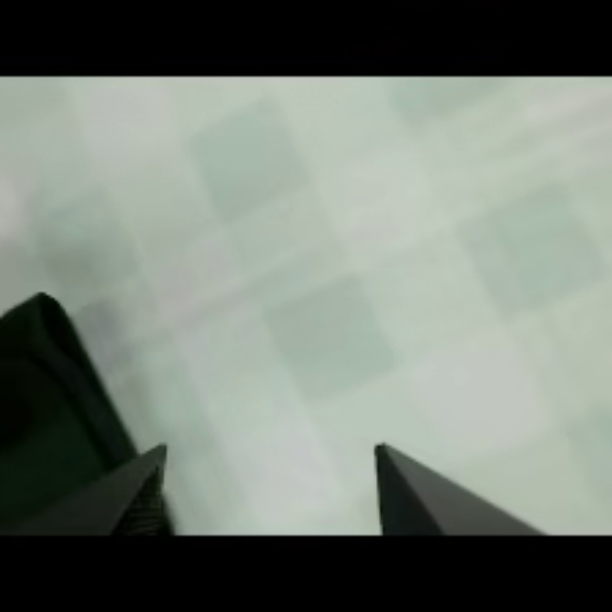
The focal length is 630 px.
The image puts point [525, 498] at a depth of 22.1 centimeters.
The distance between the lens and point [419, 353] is 23.4 centimeters.
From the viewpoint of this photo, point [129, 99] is 26.0 centimeters away.
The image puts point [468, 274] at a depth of 23.1 centimeters.
